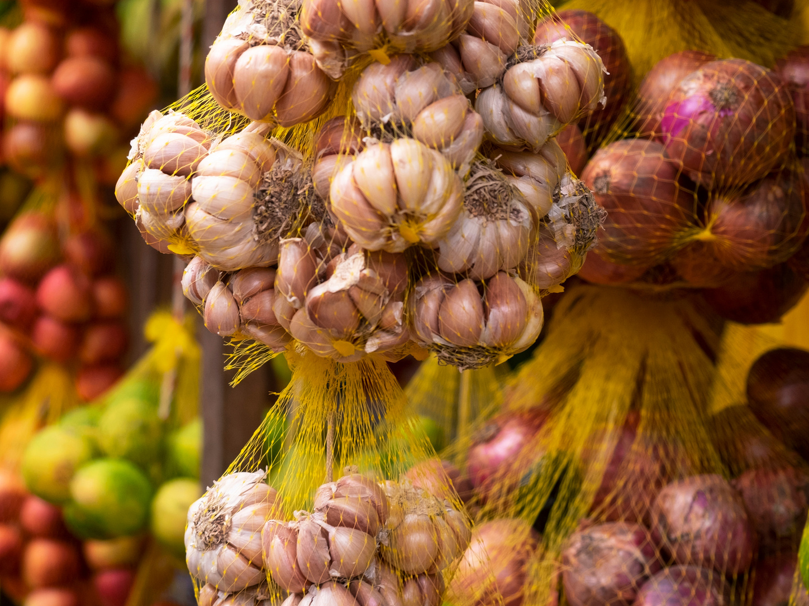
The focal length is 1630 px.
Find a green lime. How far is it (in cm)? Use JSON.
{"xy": [114, 494], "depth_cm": 106.1}
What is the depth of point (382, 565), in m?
0.655
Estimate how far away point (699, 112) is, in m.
0.775
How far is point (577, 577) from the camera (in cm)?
80.3
